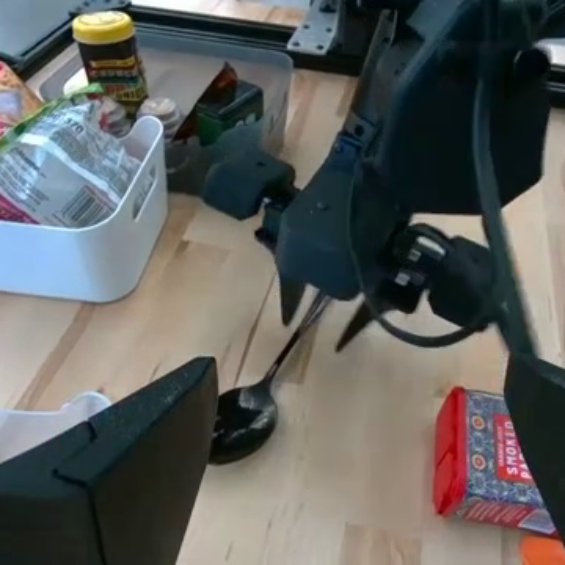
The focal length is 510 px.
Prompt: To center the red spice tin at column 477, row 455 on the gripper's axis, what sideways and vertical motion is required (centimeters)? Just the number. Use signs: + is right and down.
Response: 7.5, 12.2

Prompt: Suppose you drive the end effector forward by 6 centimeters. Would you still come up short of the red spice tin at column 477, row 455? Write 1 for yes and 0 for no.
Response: 1

